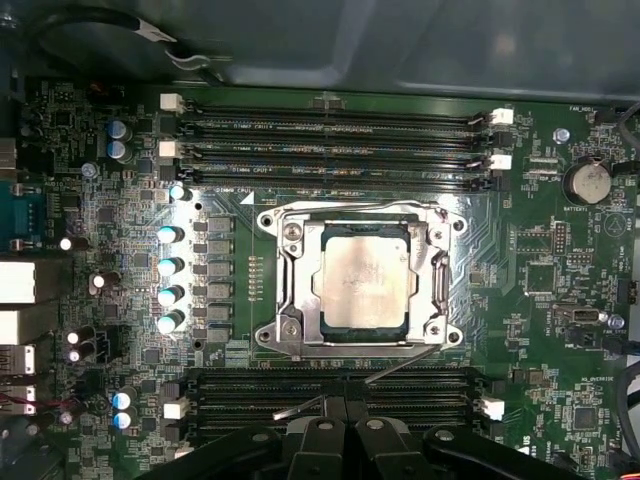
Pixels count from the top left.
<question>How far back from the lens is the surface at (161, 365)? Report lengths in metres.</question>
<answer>0.191</answer>
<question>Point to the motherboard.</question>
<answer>(121, 150)</answer>
